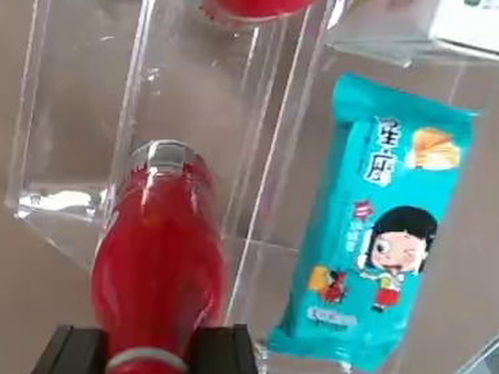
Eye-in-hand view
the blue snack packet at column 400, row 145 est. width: 5 cm
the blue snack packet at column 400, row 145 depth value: 20 cm
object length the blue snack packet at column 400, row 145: 11 cm
